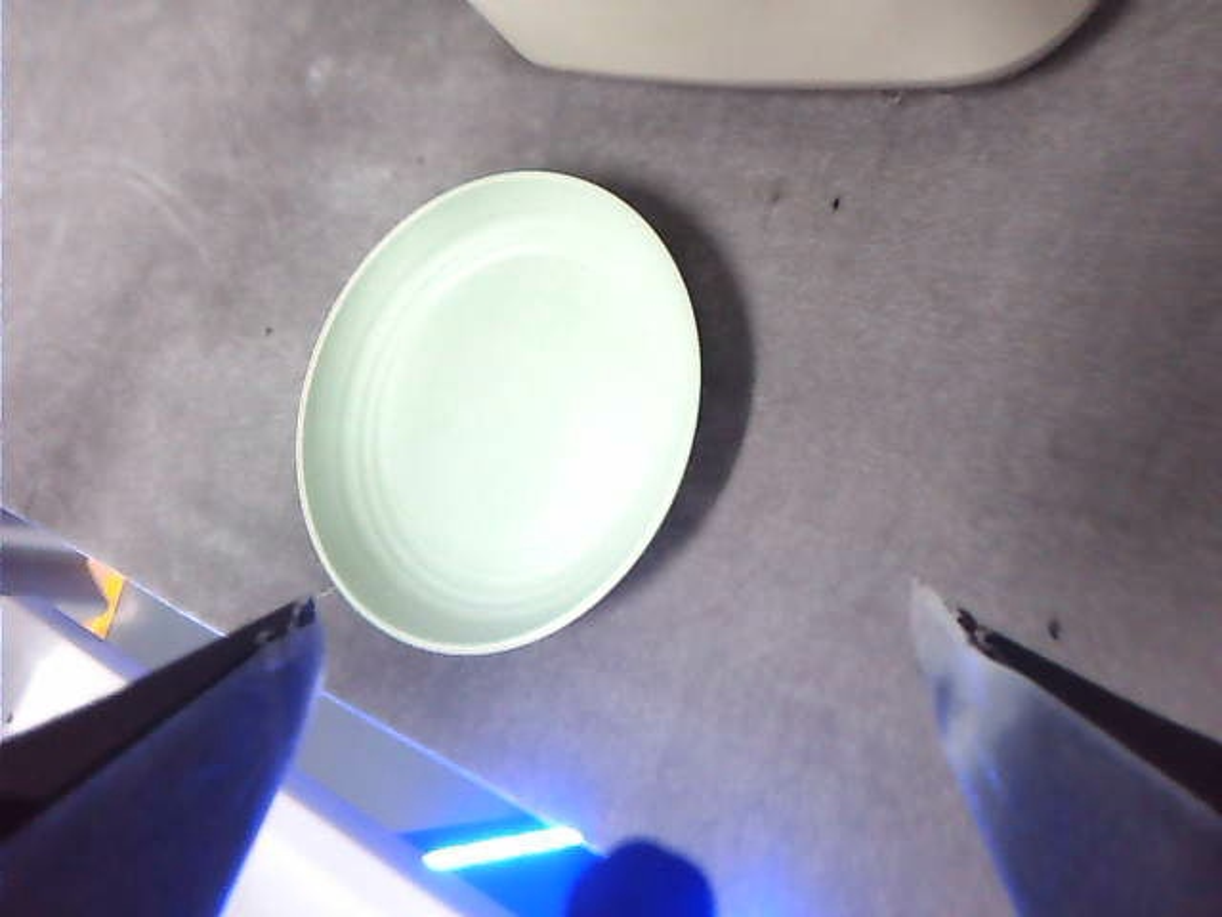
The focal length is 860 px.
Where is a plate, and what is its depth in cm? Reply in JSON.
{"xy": [503, 392], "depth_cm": 36.5}
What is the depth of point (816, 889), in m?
0.281
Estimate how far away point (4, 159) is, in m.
0.612
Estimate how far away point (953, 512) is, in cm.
28.0
